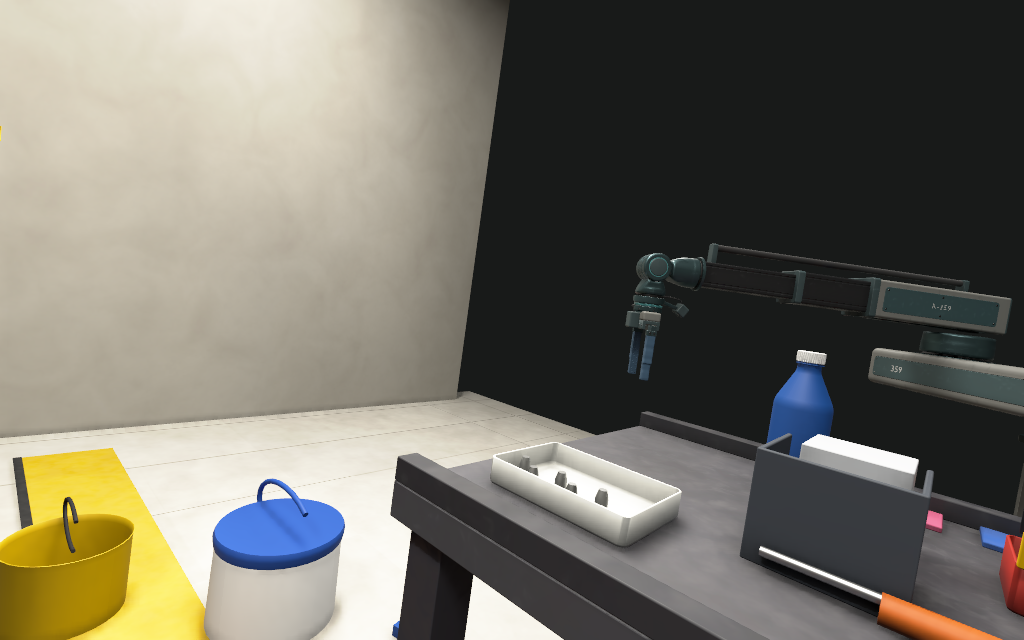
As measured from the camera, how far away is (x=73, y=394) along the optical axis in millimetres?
2624

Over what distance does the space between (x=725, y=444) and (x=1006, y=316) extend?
2.510 feet

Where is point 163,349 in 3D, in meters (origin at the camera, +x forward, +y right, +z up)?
(2.897, -2.081, -0.176)

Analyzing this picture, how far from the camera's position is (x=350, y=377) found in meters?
3.831

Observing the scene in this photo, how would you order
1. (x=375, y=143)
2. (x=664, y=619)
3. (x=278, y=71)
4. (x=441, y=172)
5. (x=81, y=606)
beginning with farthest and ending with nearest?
(x=441, y=172), (x=375, y=143), (x=278, y=71), (x=81, y=606), (x=664, y=619)

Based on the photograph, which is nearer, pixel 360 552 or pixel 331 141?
pixel 360 552

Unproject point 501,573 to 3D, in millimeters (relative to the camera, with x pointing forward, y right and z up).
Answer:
(468, -10, -244)

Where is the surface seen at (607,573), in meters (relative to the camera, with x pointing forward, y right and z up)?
(0.393, 0.077, -0.205)

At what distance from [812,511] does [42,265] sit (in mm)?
3375

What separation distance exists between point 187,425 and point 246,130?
1874 mm

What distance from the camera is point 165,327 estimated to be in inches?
113.74

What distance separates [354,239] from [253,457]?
1.737 meters

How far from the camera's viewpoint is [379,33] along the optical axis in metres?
3.622

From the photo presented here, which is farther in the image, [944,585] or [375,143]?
[375,143]

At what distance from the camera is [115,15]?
254.3cm

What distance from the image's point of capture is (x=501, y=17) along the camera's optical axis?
4467 mm

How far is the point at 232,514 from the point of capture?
1490 mm

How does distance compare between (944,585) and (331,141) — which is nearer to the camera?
(944,585)

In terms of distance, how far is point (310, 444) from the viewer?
116.24 inches

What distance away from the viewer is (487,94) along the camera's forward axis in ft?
14.660

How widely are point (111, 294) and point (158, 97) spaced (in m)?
1.131

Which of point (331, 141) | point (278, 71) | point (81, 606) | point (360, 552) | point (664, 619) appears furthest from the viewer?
point (331, 141)

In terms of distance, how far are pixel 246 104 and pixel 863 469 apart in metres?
3.574
